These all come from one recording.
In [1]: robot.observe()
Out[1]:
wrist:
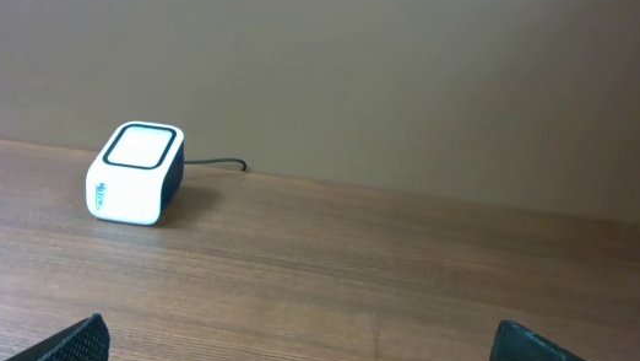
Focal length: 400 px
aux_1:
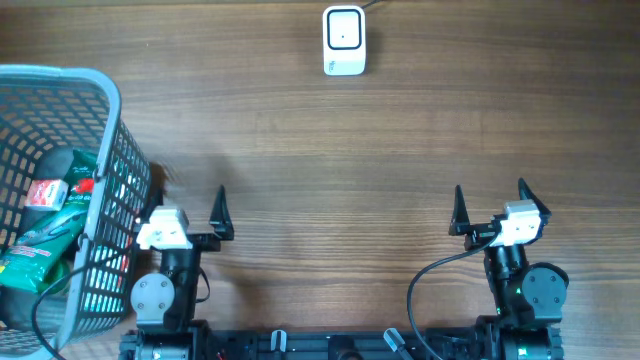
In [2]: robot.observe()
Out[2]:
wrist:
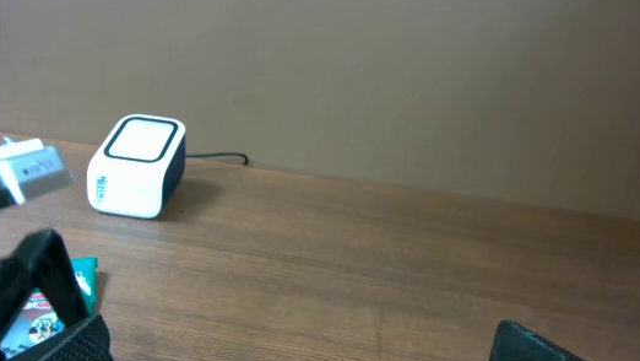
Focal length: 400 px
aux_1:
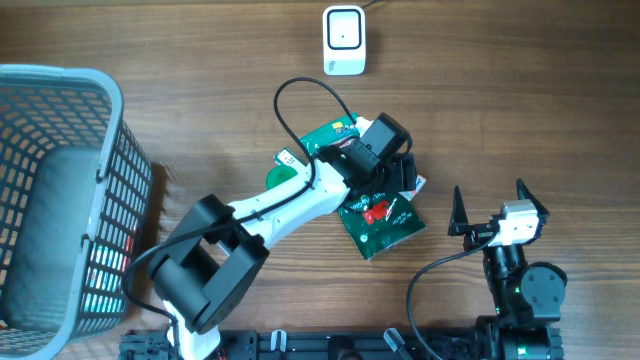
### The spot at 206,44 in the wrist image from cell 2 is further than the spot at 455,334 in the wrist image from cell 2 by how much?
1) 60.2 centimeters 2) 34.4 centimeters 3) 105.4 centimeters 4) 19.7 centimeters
4

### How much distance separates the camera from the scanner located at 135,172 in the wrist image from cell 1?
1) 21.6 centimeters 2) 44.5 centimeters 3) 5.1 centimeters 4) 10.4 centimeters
2

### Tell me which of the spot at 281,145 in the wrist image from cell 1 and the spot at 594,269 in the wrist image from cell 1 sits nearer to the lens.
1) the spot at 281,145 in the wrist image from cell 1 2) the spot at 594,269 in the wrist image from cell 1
2

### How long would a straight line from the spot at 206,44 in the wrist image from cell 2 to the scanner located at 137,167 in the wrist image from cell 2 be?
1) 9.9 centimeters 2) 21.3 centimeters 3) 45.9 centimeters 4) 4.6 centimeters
2

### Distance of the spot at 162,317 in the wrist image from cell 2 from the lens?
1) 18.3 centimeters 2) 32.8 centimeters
2

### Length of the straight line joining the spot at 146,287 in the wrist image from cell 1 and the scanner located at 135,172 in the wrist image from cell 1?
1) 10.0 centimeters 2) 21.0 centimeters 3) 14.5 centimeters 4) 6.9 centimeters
3

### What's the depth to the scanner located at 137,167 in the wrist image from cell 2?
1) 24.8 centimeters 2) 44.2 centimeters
2

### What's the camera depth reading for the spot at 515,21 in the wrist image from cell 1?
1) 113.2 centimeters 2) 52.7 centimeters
2

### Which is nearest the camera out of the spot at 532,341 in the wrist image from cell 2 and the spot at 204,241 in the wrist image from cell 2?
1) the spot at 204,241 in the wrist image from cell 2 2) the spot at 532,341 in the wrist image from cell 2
2

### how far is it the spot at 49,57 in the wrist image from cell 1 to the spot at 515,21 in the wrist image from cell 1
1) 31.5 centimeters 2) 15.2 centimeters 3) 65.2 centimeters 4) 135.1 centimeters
3

